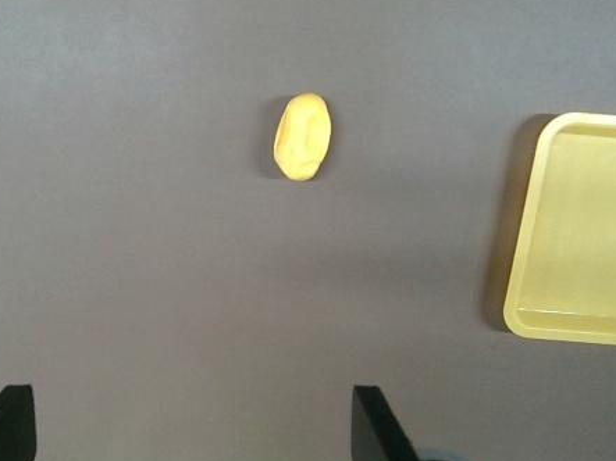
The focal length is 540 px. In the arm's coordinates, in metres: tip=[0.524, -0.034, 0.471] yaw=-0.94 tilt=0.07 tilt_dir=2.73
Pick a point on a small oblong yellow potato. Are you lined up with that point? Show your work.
Small oblong yellow potato: pixel (305, 125)
Spot straight below the gripper: (243, 221)
Offset right in the image ≈ 0.068 m
Offset up in the image ≈ 0.106 m
Image right, in the arm's axes = (cos(yaw), sin(yaw)) = (cos(-0.94), sin(-0.94)) = (0.590, -0.808)
Image up, in the arm's axes = (-sin(yaw), cos(yaw)) = (0.808, 0.590)
Move = offset right * image right + offset up * image up = 0.068 * (0.590, -0.808) + 0.106 * (0.808, 0.590) = (0.126, 0.008) m
Goal = tip + move = (0.524, -0.034) + (0.126, 0.008) = (0.650, -0.026) m
Length of the move = sqrt(0.126^2 + 0.008^2) = 0.126 m
Lined up (within 0.02 m)? 0.126 >= 0.02, so no
